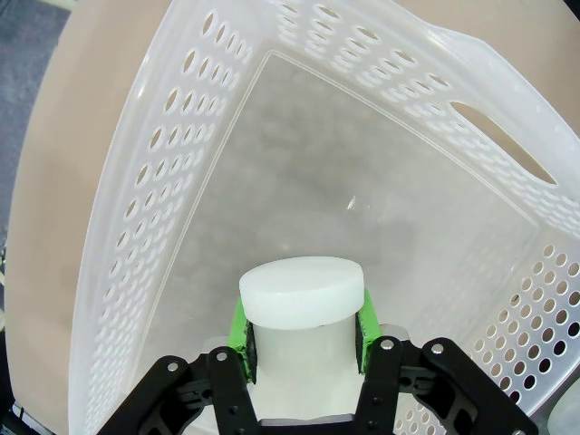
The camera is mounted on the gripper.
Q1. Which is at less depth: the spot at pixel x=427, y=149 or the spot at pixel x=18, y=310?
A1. spot at pixel x=427, y=149

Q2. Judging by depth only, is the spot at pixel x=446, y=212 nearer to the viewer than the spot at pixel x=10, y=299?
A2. Yes.

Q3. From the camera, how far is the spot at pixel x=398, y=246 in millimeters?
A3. 160

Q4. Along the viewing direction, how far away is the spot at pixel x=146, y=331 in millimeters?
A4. 182

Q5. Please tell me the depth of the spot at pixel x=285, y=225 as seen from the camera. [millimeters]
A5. 157

